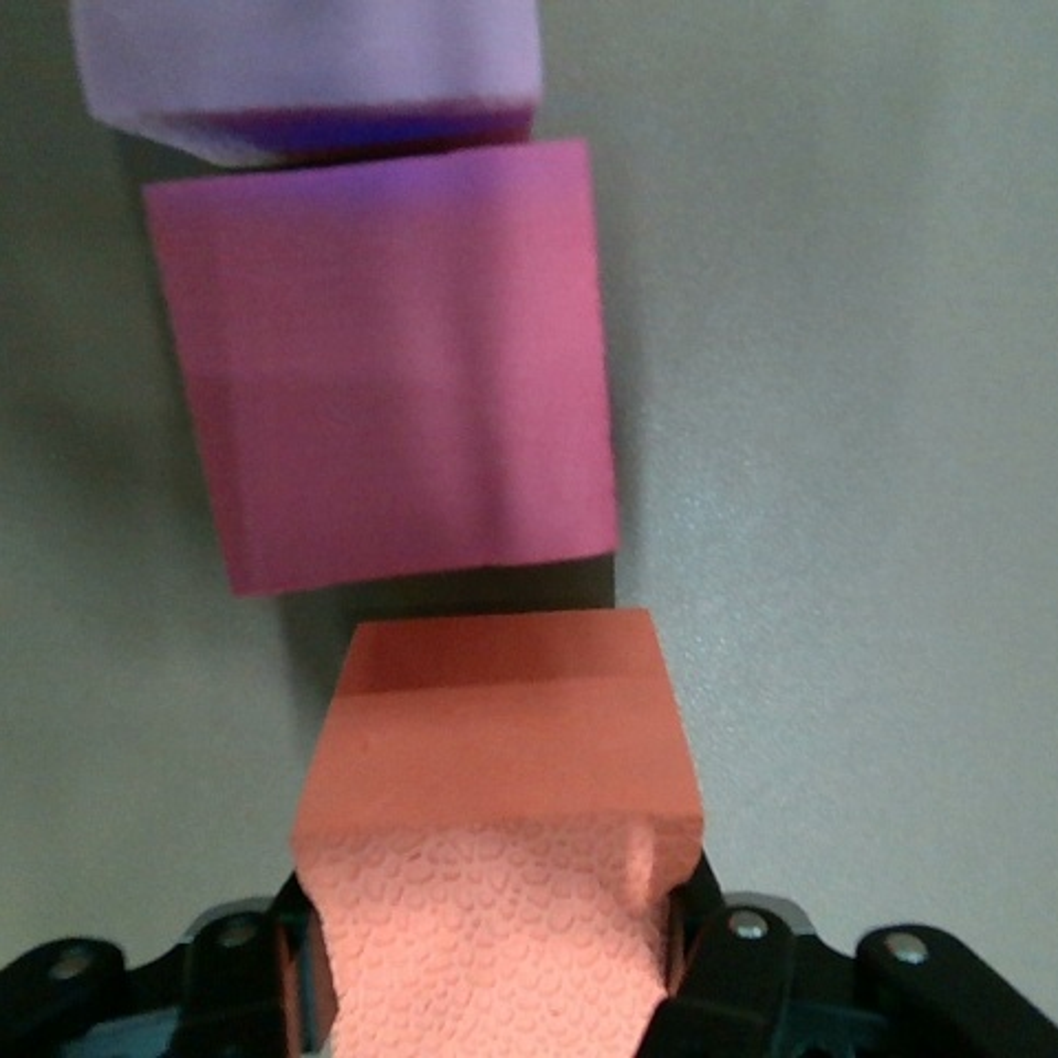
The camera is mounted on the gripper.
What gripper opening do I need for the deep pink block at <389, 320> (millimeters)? 58 millimeters
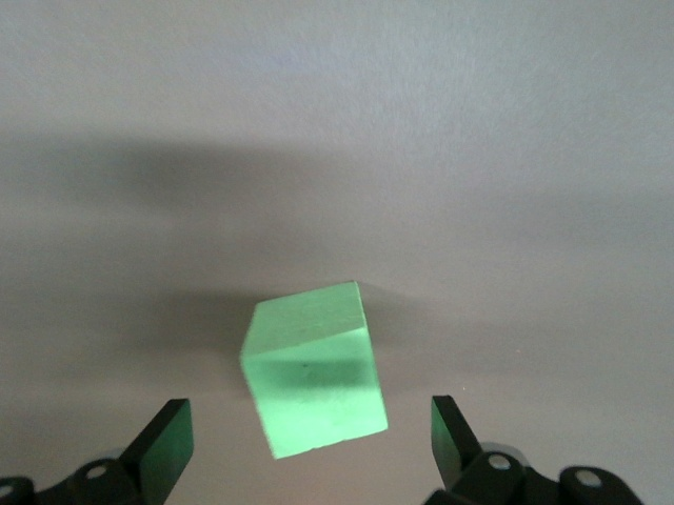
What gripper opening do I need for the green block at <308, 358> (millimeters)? 61 millimeters
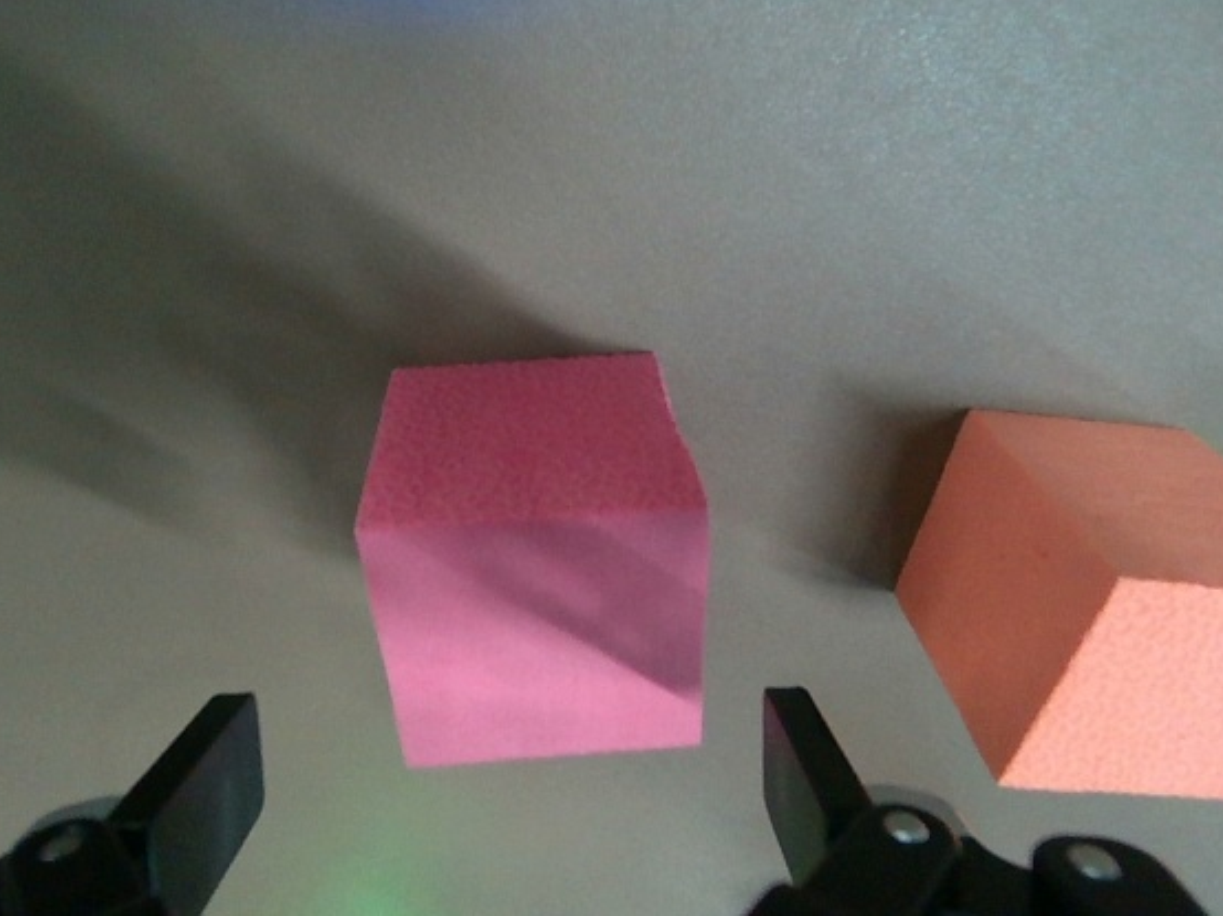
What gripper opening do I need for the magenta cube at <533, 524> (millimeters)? 55 millimeters
